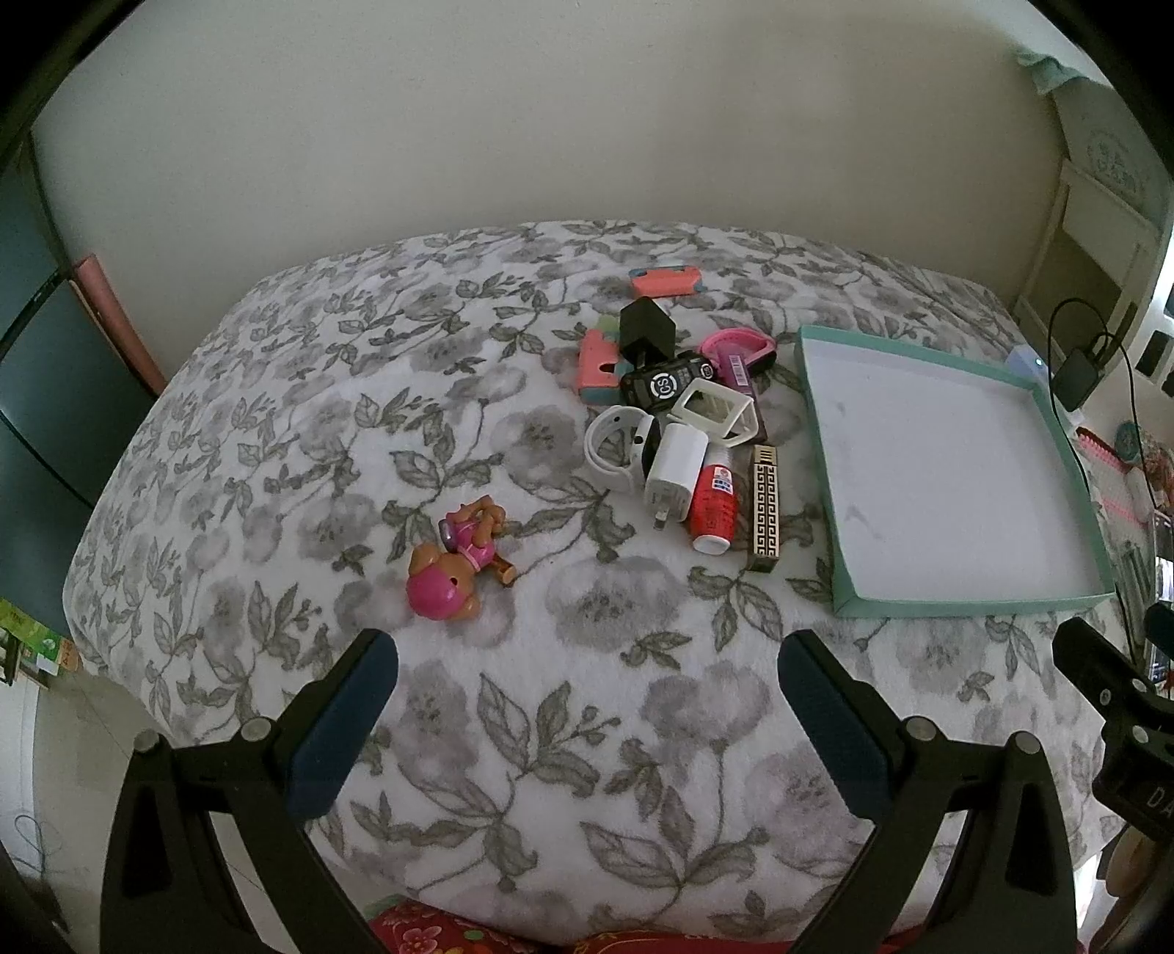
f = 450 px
What length does the white charger have?
A) 4.6 in B) 2.4 in
B
the depth at the black cube plug?
A) 7.3 in B) 12.4 in
B
Figure out whether the pink toy dog or the coral case is nearer the camera.
A) the pink toy dog B) the coral case
A
the red bottle vs the black round-faced gadget, which is further away
A) the red bottle B) the black round-faced gadget
B
